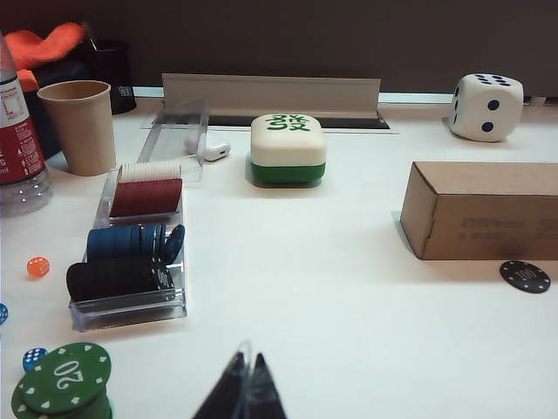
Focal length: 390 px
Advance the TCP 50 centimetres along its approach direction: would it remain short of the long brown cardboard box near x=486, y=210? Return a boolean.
False
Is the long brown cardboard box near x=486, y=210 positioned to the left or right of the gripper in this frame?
Right
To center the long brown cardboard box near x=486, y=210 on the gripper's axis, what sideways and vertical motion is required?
17.3 centimetres to the right, 8.1 centimetres down
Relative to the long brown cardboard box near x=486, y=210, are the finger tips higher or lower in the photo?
Lower
